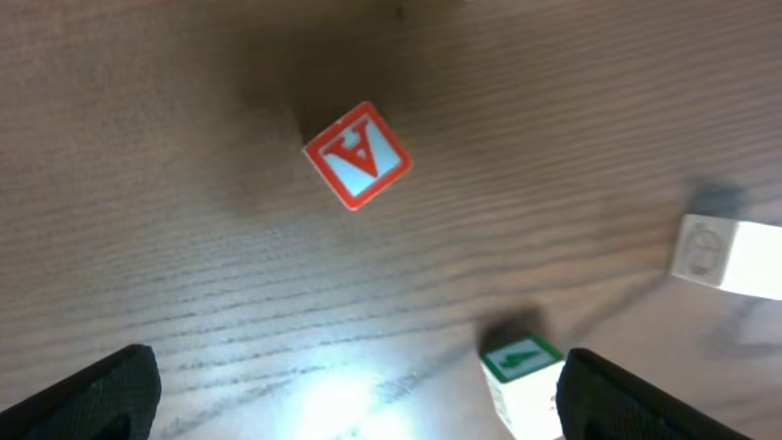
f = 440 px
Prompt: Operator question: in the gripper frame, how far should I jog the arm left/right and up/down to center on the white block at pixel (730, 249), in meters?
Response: 0.159 to the right, then 0.021 down

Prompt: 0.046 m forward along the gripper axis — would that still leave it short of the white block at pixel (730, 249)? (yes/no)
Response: yes

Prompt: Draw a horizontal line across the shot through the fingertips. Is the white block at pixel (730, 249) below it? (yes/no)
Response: no

